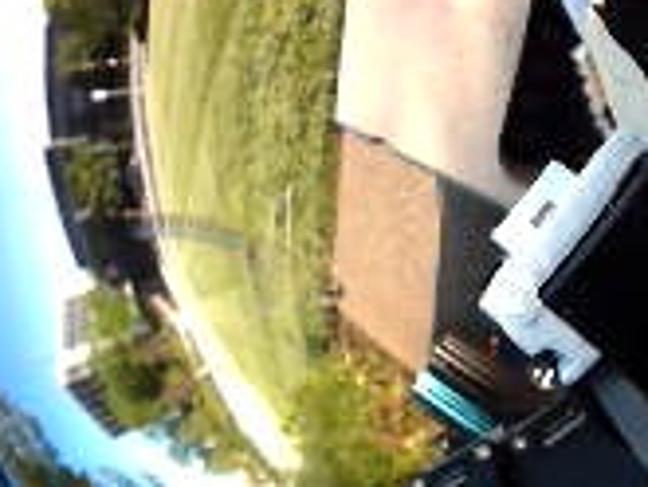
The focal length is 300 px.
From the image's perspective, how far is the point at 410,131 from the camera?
1.581 ft

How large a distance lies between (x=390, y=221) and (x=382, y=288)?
1.476ft

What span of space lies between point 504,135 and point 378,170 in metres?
1.150

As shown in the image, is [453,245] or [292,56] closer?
[453,245]

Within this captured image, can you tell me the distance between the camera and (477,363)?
14.06 inches

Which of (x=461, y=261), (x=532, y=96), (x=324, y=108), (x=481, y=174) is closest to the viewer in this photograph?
(x=532, y=96)

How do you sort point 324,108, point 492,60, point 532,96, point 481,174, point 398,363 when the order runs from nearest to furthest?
1. point 532,96
2. point 492,60
3. point 481,174
4. point 324,108
5. point 398,363

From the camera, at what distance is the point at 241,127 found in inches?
100.99

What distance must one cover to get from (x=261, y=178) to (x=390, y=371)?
1754 millimetres

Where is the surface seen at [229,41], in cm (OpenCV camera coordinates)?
(-97.8, -170.4, 233.5)

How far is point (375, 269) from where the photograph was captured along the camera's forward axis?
5.508 feet

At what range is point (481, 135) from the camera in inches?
14.80

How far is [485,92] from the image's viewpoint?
1.107 ft

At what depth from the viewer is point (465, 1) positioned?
294 millimetres

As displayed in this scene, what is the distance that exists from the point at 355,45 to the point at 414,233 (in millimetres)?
959

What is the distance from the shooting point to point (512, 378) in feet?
1.080

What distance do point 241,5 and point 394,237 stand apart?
7.280 feet

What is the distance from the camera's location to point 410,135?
48.6 cm

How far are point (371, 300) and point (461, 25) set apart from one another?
1.663 meters

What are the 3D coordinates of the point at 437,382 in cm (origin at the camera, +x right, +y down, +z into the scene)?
(14.7, 20.9, 40.5)

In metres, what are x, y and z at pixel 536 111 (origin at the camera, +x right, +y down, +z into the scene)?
(0.221, -0.133, 0.238)

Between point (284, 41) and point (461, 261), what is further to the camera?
point (284, 41)

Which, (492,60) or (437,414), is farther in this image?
(437,414)
